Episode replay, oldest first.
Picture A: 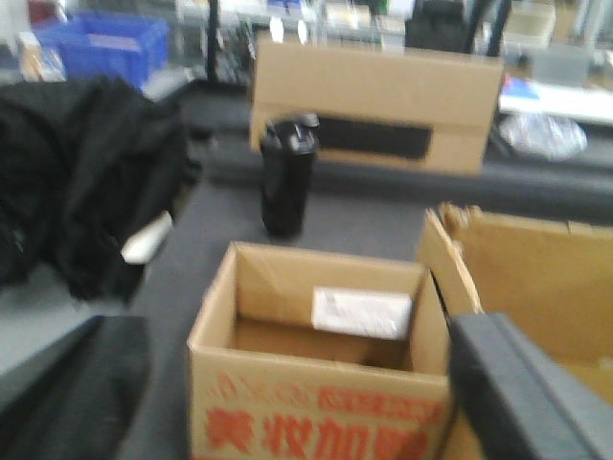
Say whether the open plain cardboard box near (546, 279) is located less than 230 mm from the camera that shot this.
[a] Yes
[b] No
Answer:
b
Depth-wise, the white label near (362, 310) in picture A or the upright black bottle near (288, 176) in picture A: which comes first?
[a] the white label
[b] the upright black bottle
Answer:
a
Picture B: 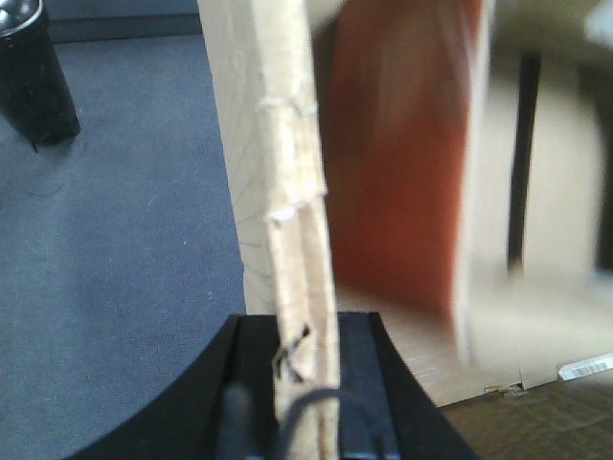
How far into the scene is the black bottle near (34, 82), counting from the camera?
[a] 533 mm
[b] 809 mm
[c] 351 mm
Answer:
a
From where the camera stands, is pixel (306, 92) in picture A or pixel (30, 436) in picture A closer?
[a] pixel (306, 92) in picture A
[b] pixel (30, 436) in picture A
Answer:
b
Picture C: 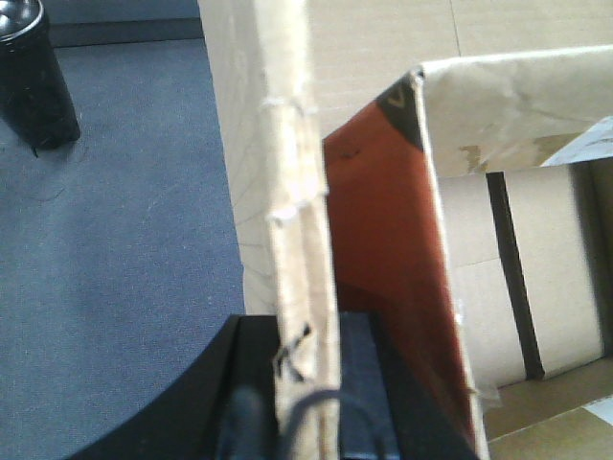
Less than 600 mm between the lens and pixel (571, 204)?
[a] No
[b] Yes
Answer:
b
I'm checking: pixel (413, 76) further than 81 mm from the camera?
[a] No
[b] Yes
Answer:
b
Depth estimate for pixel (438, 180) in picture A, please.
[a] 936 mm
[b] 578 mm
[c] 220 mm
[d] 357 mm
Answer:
a
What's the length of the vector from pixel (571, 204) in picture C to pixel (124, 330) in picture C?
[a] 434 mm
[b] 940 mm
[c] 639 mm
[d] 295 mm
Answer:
a
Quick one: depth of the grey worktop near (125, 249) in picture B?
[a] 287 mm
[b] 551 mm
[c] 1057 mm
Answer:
b
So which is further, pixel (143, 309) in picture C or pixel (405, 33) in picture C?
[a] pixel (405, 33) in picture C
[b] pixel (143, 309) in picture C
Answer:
b
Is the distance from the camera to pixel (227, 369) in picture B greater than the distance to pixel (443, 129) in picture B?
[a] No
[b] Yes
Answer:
a
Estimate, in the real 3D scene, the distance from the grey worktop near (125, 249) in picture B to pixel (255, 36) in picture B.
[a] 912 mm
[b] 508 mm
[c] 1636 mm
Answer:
b
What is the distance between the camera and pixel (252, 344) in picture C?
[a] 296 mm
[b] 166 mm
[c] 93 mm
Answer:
c
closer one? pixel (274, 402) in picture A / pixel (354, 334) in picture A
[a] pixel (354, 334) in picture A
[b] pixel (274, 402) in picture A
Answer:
b
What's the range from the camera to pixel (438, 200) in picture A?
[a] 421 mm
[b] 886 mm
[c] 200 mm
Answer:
b
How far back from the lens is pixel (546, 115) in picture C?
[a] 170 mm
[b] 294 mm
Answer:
a
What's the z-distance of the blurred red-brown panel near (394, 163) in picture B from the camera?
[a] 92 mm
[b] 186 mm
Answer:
b
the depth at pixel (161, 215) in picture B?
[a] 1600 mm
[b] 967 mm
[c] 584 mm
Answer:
c
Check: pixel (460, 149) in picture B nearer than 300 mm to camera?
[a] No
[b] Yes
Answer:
b
